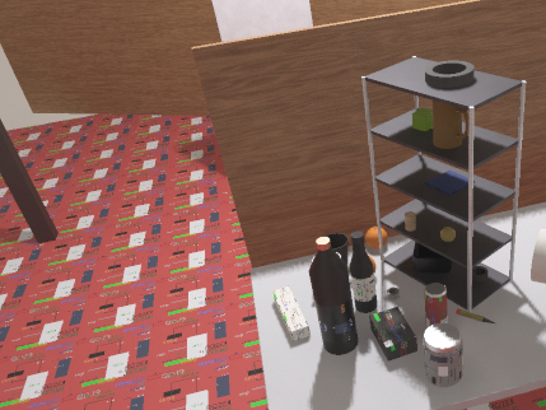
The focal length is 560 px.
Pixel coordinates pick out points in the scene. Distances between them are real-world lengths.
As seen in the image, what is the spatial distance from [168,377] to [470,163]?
185.9cm

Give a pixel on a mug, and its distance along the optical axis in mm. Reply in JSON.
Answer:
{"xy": [448, 125], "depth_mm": 1230}

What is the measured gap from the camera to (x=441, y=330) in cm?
116.9

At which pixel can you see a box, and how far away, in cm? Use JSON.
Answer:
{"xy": [393, 334], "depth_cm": 129.4}

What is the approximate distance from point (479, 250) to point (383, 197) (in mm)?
612

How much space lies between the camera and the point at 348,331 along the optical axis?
51.48 inches

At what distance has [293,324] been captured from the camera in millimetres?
1420

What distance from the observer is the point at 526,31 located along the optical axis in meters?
1.693

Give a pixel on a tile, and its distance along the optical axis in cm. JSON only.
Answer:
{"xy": [449, 182], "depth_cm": 138.5}

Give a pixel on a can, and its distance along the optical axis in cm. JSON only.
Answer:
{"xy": [435, 304], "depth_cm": 126.6}

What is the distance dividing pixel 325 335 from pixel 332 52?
835 mm

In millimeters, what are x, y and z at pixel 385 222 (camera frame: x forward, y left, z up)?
(1539, -310, -47)

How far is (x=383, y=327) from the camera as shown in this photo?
1.319 metres

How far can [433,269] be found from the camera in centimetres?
151.1

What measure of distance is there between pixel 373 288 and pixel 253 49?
756mm

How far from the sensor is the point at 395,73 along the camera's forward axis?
1.342m

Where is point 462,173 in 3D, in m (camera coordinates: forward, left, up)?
(1.418, -0.492, 0.084)

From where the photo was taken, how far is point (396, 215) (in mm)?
1555
